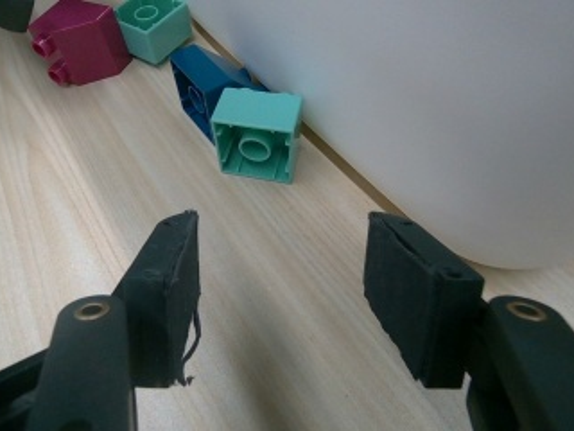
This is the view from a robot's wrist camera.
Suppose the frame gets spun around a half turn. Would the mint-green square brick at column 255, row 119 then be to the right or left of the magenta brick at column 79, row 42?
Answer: Left.
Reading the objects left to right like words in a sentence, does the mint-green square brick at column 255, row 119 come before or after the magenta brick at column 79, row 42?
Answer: After.
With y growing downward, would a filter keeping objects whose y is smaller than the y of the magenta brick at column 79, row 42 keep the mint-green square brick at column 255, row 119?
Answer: No.
